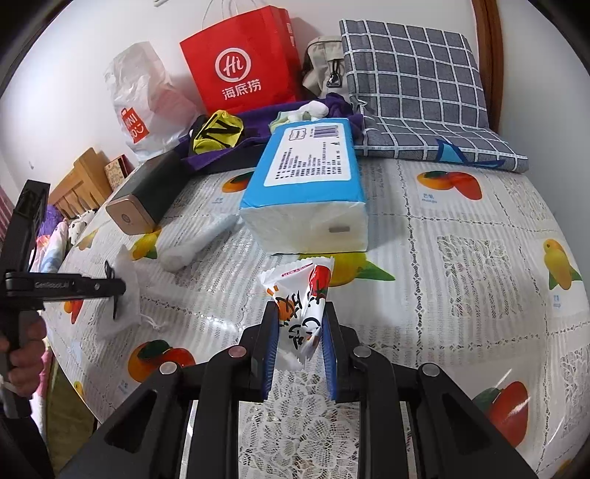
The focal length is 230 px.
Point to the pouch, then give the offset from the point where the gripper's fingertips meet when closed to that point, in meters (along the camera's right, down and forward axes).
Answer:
(127, 299), offset (-0.180, 0.014, 0.055)

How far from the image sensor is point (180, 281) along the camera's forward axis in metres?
0.197

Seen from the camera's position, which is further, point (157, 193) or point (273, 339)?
point (157, 193)

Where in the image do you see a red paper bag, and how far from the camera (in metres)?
(243, 63), 0.345 metres

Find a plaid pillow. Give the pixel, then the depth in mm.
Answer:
(417, 81), 271 mm

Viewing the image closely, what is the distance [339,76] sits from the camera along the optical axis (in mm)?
340

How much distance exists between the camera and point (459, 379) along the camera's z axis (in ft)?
0.325

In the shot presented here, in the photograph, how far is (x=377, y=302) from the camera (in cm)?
14.9

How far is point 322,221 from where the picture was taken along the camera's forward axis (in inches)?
6.15

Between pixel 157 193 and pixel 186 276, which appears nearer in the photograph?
pixel 186 276

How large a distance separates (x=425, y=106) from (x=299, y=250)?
34.5 cm

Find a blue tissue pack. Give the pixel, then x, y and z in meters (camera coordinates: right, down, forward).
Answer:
(306, 192), at (0.005, -0.039, 0.150)

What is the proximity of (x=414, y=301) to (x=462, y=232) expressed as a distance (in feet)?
0.295

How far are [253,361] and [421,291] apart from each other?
0.420ft

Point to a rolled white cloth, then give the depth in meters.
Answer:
[195, 247], 0.202 meters

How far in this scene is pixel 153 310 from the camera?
0.180 metres

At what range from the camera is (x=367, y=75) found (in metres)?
0.283

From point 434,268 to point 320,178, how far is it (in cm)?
11.0

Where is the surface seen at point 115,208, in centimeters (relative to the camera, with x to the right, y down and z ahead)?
(-25.7, -5.8, 23.7)

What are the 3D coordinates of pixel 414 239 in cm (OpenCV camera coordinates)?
(9.7, -0.9, 17.5)

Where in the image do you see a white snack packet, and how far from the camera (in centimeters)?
[299, 291], 11.6 centimeters

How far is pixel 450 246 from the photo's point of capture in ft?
0.531
